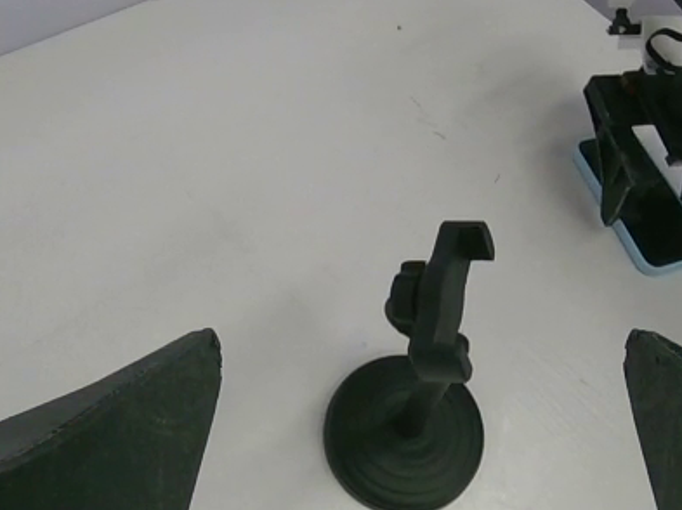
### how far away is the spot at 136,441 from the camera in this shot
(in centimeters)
about 11.2 centimeters

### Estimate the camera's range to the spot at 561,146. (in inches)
about 25.0 inches

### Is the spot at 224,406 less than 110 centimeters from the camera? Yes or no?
yes

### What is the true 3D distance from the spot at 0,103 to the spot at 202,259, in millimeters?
about 223 millimeters

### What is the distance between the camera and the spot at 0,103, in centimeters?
about 59.6 centimeters

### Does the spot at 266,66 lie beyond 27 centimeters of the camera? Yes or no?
yes

